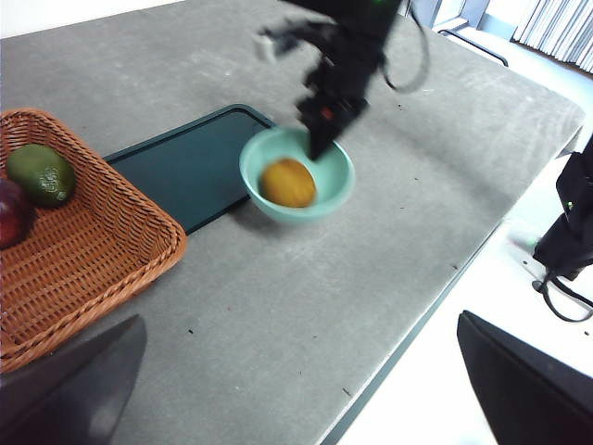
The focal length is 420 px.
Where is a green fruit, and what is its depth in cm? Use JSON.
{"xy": [46, 178], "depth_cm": 43.5}
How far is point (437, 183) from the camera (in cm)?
62.9
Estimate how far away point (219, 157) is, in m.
0.586
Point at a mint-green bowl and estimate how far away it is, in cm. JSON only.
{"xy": [332, 171], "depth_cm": 51.0}
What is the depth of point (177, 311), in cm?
42.0
